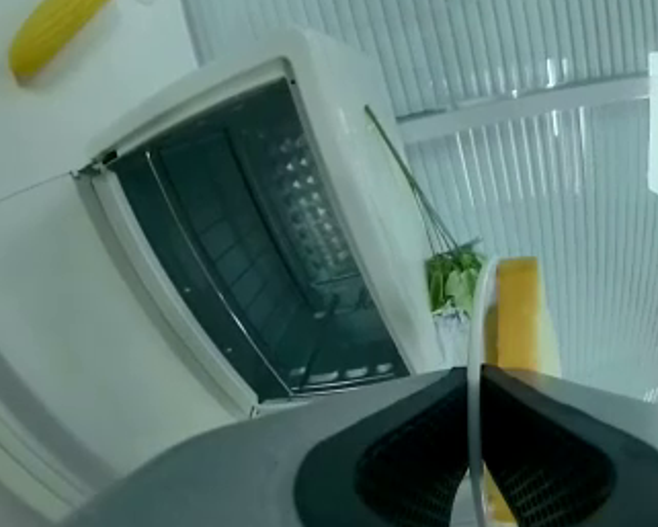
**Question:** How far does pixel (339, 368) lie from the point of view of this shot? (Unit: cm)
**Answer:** ~37.7 cm

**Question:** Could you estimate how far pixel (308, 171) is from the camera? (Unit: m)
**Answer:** ~0.457 m

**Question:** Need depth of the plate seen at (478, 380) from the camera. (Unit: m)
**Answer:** ~0.093 m

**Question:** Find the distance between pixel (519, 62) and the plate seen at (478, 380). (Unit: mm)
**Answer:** ~419 mm

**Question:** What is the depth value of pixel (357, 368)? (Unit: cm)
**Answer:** ~36.2 cm

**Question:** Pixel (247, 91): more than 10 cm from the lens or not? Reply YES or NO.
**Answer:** YES

